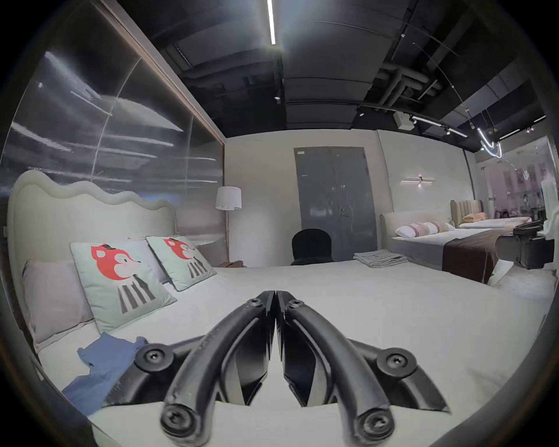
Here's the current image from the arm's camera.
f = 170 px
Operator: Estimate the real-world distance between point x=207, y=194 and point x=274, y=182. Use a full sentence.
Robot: Point x=274, y=182 lies at a distance from point x=207, y=194 of about 1.20 meters.
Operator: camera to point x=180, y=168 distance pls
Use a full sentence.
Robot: The scene depth at point x=180, y=168 is 1.63 meters.
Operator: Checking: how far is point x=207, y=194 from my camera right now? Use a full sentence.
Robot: The camera sees point x=207, y=194 at a depth of 2.28 meters.
